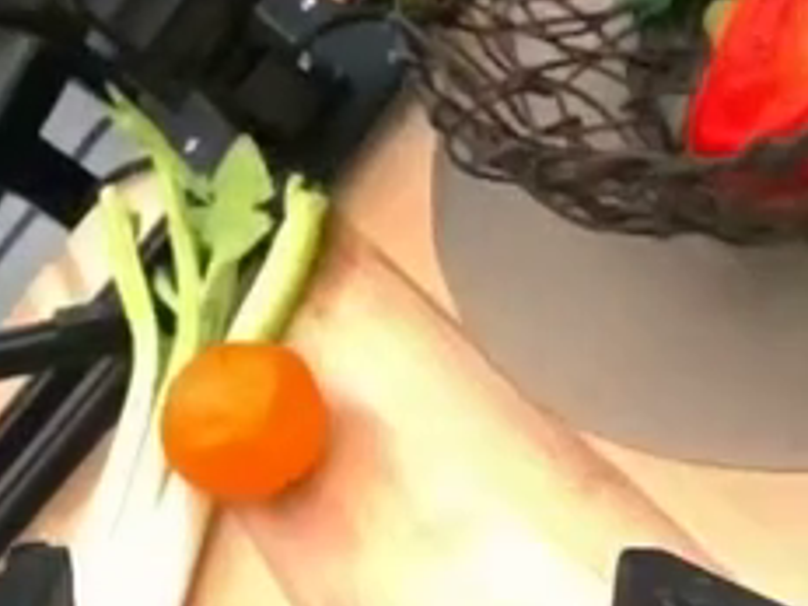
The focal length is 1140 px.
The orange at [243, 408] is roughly 7 centimeters across.
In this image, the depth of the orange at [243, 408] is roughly 49 centimeters.
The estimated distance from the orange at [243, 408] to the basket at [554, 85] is 20 centimeters.
